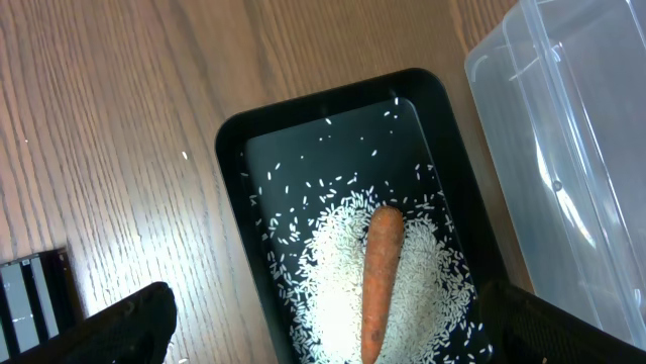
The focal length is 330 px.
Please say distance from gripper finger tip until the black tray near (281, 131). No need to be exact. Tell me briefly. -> 20 centimeters away.
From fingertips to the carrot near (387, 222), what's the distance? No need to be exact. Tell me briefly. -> It's 17 centimeters.
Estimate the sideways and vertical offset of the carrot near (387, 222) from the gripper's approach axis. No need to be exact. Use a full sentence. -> It's 5 centimeters right and 7 centimeters down in the gripper's frame.
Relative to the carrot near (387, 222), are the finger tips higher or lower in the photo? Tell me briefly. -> In the photo, the finger tips appear lower than the carrot near (387, 222).
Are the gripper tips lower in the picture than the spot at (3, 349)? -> No.
